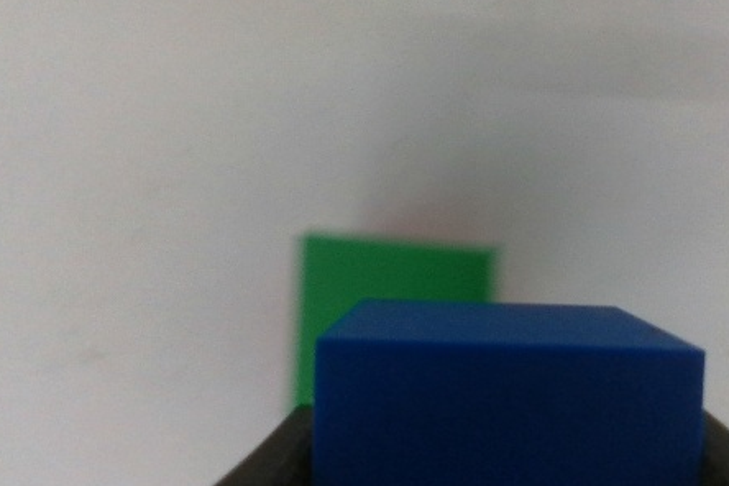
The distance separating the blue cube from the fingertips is 2 cm.
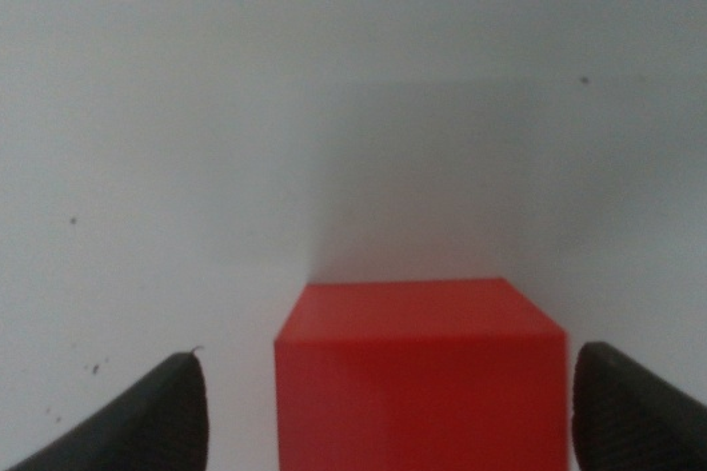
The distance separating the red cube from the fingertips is 2 cm.
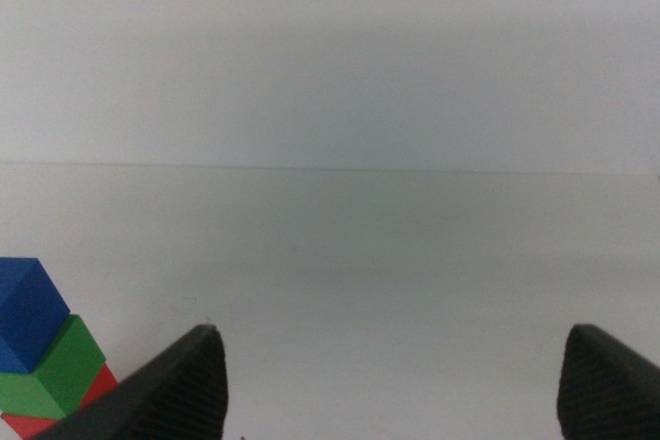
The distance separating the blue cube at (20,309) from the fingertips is 30 cm.
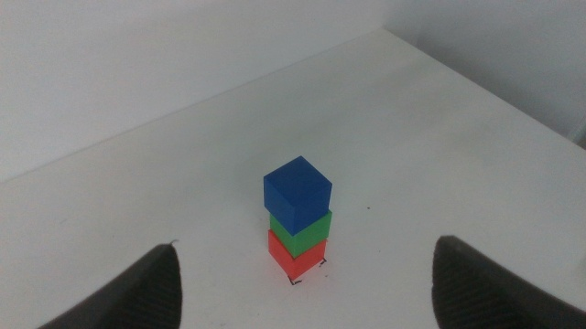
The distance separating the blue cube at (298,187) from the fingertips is 29 cm.
